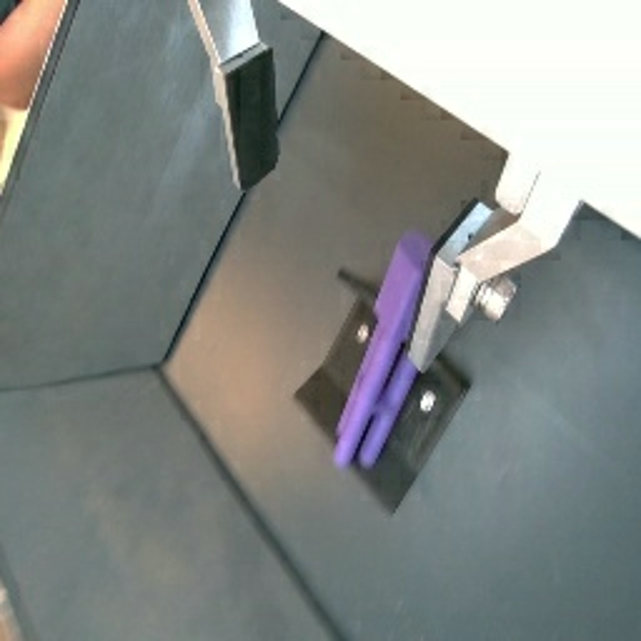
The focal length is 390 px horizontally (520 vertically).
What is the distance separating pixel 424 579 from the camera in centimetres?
35.1

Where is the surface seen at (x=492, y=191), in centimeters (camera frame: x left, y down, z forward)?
(-15.7, -8.5, 34.2)

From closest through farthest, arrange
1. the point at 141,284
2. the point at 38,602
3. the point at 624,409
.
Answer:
the point at 624,409
the point at 38,602
the point at 141,284

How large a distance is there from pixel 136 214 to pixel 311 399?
25.1 centimetres

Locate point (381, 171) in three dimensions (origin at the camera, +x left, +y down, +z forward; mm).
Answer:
(-68, -110, 385)

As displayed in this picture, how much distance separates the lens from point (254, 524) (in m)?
0.418

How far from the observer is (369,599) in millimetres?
371

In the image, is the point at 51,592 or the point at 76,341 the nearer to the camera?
the point at 51,592

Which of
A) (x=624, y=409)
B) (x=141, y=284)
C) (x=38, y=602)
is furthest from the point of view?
(x=141, y=284)

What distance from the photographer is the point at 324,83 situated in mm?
417

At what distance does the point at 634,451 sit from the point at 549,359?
0.075m

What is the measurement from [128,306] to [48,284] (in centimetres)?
8.6

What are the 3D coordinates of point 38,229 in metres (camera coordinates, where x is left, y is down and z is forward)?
(0.298, -0.075, 0.420)

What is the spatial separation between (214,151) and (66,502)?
0.323 m

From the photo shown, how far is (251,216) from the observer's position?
0.448 meters

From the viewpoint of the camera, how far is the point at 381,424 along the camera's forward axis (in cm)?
32.1

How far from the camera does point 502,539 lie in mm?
326

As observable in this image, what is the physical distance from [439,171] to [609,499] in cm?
24.3

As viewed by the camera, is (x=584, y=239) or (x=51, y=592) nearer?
(x=584, y=239)

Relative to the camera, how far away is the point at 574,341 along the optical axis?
0.310 metres

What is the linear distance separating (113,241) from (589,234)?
18.25 inches

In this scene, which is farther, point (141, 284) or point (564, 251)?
point (141, 284)

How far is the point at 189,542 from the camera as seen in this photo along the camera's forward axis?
402mm
